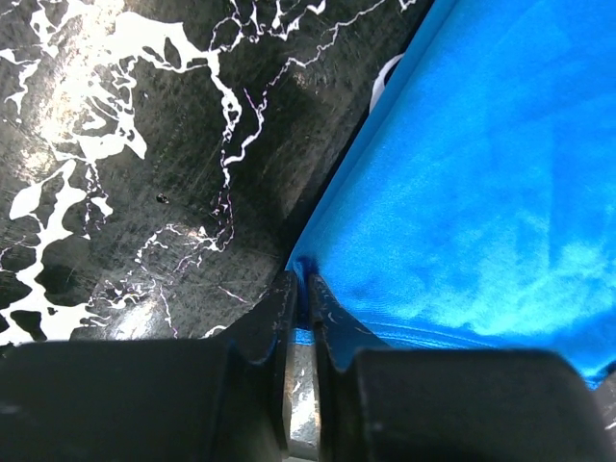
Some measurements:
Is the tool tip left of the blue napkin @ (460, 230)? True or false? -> True.
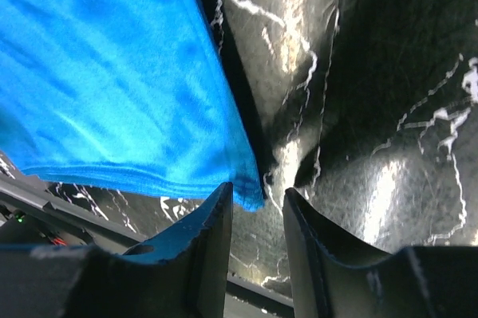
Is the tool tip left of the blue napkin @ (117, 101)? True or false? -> False.
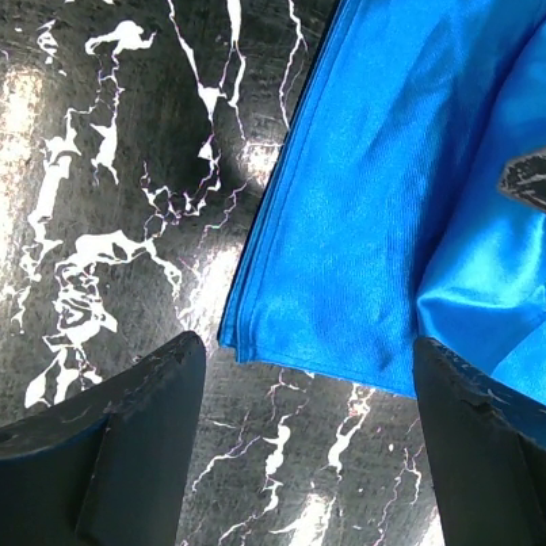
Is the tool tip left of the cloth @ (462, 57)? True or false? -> True.
